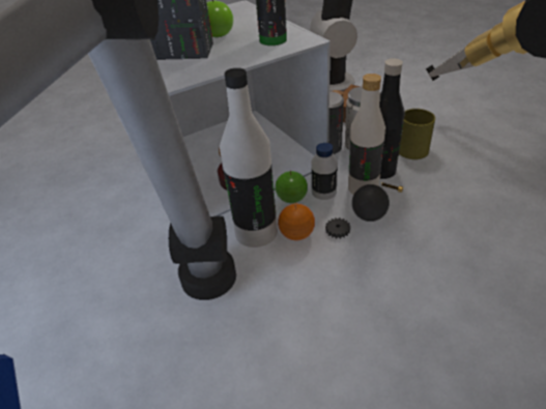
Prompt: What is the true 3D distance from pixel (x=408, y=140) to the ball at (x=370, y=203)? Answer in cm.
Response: ~22.9 cm

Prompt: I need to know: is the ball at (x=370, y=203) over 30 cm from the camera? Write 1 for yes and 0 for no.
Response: 1

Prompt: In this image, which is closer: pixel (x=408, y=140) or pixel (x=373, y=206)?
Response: pixel (x=373, y=206)

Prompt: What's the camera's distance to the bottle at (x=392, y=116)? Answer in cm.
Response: ~80.3 cm

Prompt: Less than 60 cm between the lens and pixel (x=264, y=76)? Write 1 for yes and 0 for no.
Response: 0

